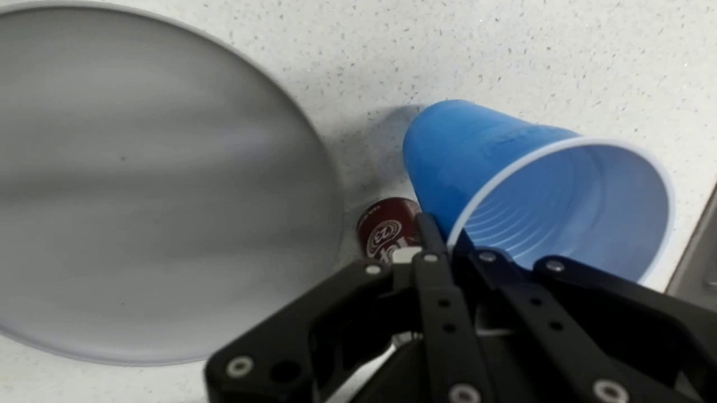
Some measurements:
In terms of distance to the camera, between the spot at (x=23, y=36) and the grey plate at (x=168, y=184) the larger belongs to the grey plate at (x=168, y=184).
The actual distance between the grey plate at (x=168, y=184) and the spot at (x=23, y=36) is close to ten centimetres.
The photo places the spot at (x=639, y=57) at a depth of twenty-nine centimetres.
Along the camera's viewing axis, the spot at (x=287, y=164) is twenty-seven centimetres out.
